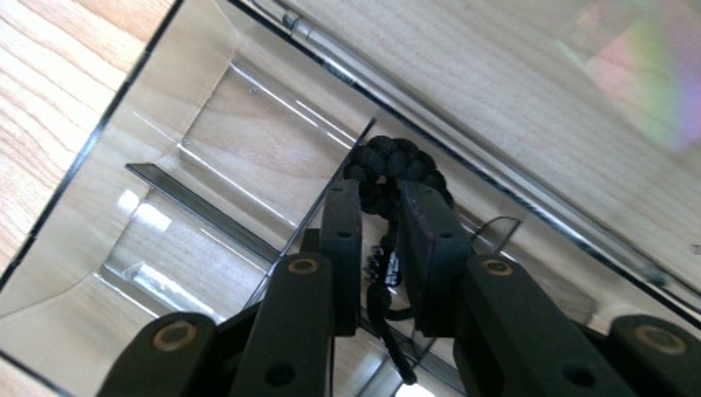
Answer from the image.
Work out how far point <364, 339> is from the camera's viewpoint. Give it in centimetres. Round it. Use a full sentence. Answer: Point <364, 339> appears at a camera distance of 15 centimetres.
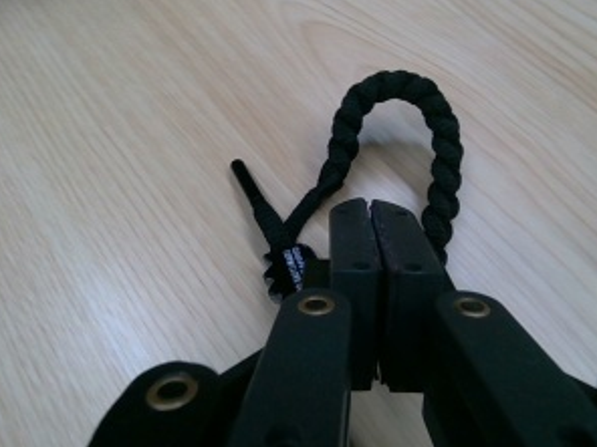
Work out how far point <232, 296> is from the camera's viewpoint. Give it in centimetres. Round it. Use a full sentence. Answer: Point <232, 296> appears at a camera distance of 11 centimetres.
